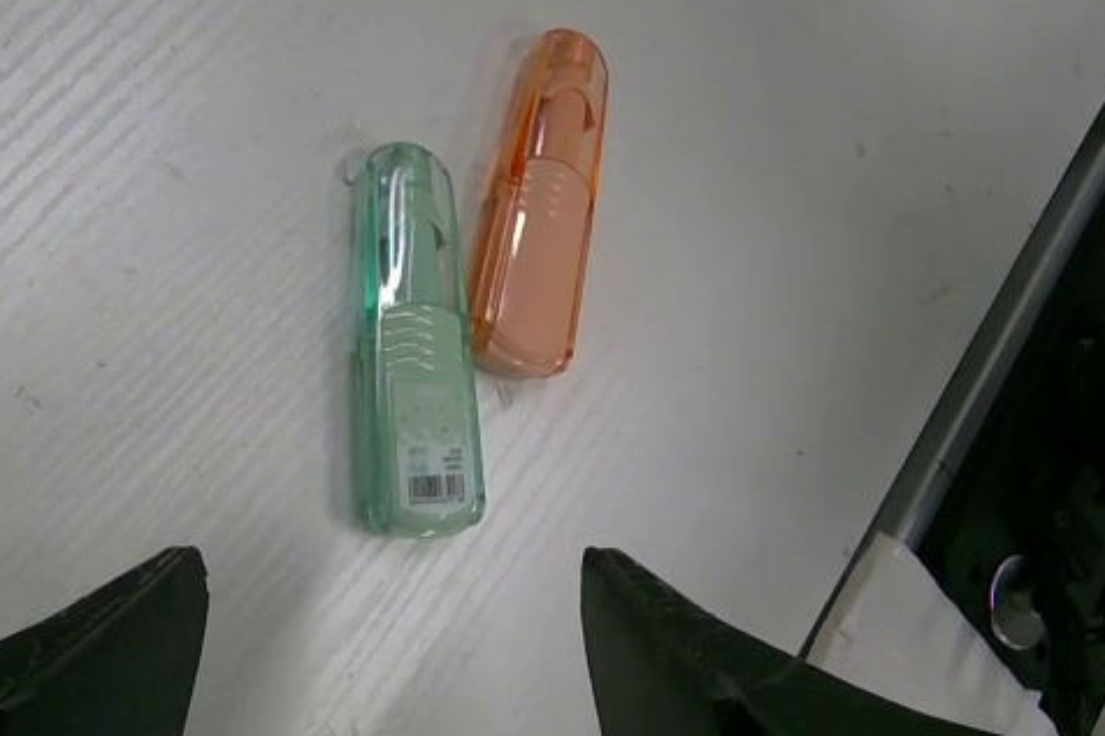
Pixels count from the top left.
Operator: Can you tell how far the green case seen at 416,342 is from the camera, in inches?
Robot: About 7.6 in.
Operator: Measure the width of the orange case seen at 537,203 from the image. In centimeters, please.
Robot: About 2.5 cm.
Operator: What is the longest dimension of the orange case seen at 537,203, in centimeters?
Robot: About 8.5 cm.
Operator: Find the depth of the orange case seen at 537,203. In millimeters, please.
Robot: About 207 mm.
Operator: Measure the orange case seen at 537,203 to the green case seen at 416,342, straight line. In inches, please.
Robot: About 1.8 in.
